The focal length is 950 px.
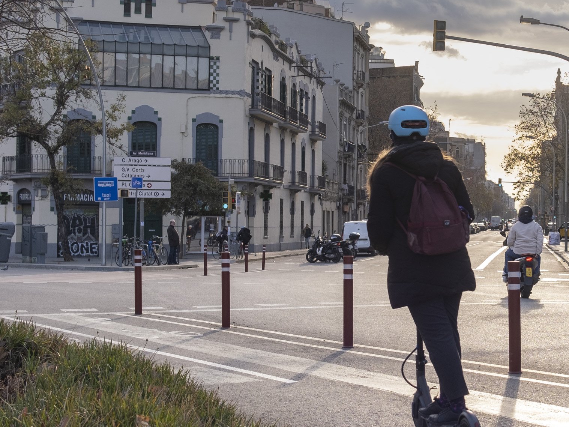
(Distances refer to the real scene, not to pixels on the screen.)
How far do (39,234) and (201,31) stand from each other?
1438 centimetres

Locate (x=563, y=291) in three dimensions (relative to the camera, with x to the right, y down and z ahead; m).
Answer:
(6.00, 1.69, 20.07)

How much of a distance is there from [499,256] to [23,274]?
23.1 m

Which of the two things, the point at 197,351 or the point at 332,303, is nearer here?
the point at 197,351

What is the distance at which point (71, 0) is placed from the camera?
4923cm

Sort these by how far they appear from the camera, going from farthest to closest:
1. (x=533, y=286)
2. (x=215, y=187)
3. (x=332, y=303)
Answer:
1. (x=215, y=187)
2. (x=533, y=286)
3. (x=332, y=303)

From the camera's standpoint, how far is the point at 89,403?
4.31 meters

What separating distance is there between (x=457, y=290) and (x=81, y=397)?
2.00 meters

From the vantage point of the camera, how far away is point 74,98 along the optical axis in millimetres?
47865

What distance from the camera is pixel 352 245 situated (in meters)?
41.4

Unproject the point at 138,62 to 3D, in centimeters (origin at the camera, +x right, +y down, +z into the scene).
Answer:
(-765, -791, 5019)

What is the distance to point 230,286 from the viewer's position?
1961 centimetres

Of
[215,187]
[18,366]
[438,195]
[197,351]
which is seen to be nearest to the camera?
[438,195]

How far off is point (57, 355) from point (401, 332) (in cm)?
590

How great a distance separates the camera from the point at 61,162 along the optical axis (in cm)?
4859

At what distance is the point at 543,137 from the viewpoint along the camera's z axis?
235 feet

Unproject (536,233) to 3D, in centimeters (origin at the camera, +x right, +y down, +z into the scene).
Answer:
(506, 41, 1872)

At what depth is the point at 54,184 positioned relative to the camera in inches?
1573

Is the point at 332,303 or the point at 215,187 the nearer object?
the point at 332,303

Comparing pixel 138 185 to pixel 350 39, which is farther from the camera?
pixel 350 39

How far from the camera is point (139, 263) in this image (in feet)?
45.6

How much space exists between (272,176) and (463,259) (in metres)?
50.6

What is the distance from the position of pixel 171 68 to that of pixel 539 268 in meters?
35.2
